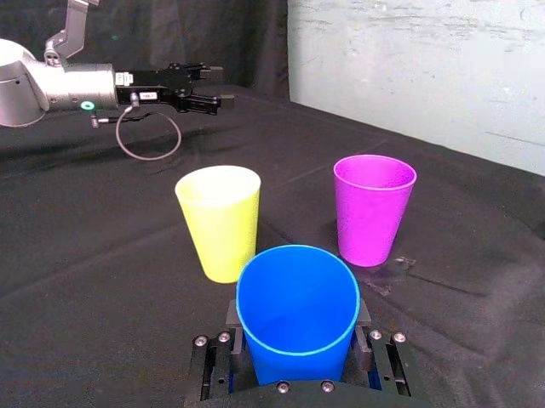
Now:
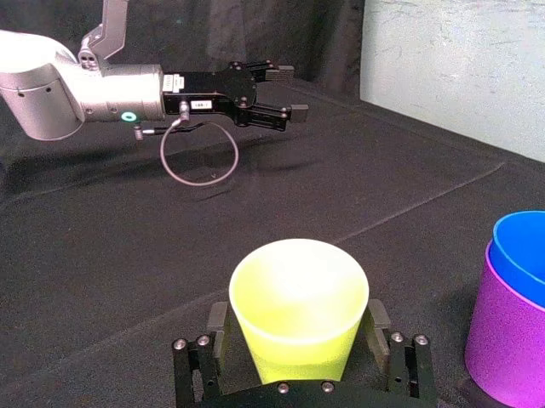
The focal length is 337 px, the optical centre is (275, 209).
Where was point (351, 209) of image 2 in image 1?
[271, 173]
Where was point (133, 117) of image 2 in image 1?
[91, 106]
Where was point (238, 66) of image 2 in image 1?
[177, 67]
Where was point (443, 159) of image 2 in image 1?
[344, 138]
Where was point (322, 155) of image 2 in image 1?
[251, 140]
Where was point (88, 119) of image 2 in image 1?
[51, 108]
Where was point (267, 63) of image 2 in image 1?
[201, 64]
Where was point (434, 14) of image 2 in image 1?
[344, 31]
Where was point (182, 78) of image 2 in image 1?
[131, 75]
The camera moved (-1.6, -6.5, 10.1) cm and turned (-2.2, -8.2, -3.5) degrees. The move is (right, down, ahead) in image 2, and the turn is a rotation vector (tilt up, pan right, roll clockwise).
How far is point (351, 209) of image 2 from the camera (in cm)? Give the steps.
Match in image 1: (271, 173)
Lens distortion: small
Without the rotation = (271, 173) rotated by (2.2, 8.2, 3.5) degrees = (322, 161)
Shift in y = 161 - 209 = -48 px
Pixels from centre = 161 - 209 = -48 px
Depth = (focal length * move down - pixels from centre * move ahead) / shift = (337 * (-6.5) - (-48) * 10.1) / (-48) = (-2190.5 - (-484.8)) / (-48) = -1705.7 / (-48) = 35.5 cm
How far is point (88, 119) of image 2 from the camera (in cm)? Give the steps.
Match in image 1: (51, 108)
Lens distortion: small
Without the rotation = (51, 108) rotated by (2.2, 8.2, 3.5) degrees = (119, 91)
Shift in x = 119 - 88 = 31 px
Pixels from centre = 119 - 275 = -156 px
Depth = (focal length * move right - pixels from centre * move ahead) / shift = (337 * (-1.6) - (-156) * 10.1) / 31 = (-539.2 - (-1575.6)) / 31 = 1036.4 / 31 = 33.4 cm
